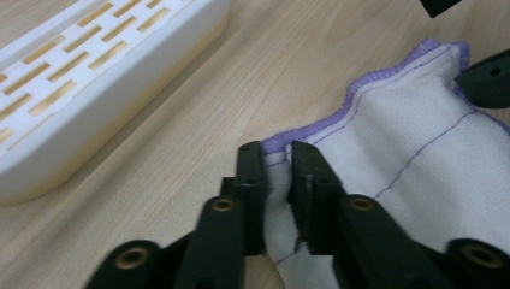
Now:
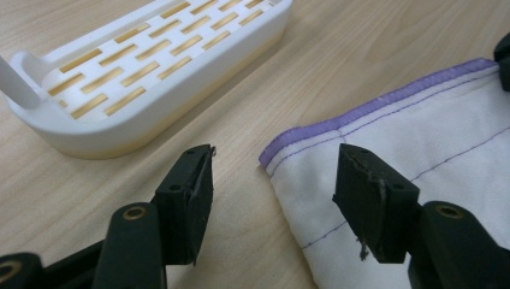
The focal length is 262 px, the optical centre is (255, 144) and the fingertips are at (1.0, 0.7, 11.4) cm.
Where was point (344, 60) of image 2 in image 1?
[301, 44]
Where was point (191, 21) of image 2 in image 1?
[114, 25]
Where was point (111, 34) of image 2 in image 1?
[16, 54]
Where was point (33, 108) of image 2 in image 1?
out of view
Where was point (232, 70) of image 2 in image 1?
[166, 75]
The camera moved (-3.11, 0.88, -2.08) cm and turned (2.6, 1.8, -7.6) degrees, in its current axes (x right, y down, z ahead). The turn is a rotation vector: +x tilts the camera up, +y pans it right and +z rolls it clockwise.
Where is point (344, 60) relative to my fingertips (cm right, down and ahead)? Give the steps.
Match in image 1: (301, 44)
Lens distortion: small
Without the rotation = (301, 44) rotated by (-2.6, -1.8, 7.6) degrees = (304, 64)
Disparity in x = 304 - 344 = -40 px
Pixels from centre = 304 - 255 = 49 px
Depth = (focal length * move right - pixels from centre * move ahead) / disparity = (262 * (-3.11) - 49 * (-2.08)) / (-40) = (-814.82 - (-101.92)) / (-40) = -712.9 / (-40) = 17.8 cm
Right of the camera = (x - centre x) * depth / focal length = (344 - 255) * 17.8 / 262 = 6.0 cm
Down from the camera = (y - centre y) * depth / focal length = (60 - 144) * 17.8 / 262 = -5.7 cm
From the fingertips = (right, down, depth) - fingertips = (6.0, -5.7, 17.8) - (1.0, 0.7, 11.4) = (5.0, -6.4, 6.4) cm
Is that point where the fingertips would close? no
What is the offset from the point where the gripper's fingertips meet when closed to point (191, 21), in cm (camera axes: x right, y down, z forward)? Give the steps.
Match in image 1: (114, 25)
Lens distortion: small
Without the rotation = (114, 25) rotated by (-2.6, -1.8, 7.6) degrees = (123, 19)
Disparity in x = 123 - 191 = -68 px
Pixels from centre = 123 - 255 = -132 px
Depth = (focal length * move right - pixels from centre * move ahead) / disparity = (262 * (-3.11) - (-132) * (-2.08)) / (-68) = (-814.82 - 274.56) / (-68) = -1089.38 / (-68) = 16.0 cm
Right of the camera = (x - centre x) * depth / focal length = (191 - 255) * 16.0 / 262 = -3.9 cm
Down from the camera = (y - centre y) * depth / focal length = (21 - 144) * 16.0 / 262 = -7.5 cm
From the fingertips = (right, down, depth) - fingertips = (-3.9, -7.5, 16.0) - (1.0, 0.7, 11.4) = (-4.9, -8.2, 4.6) cm
Is that point where the fingertips would close? no
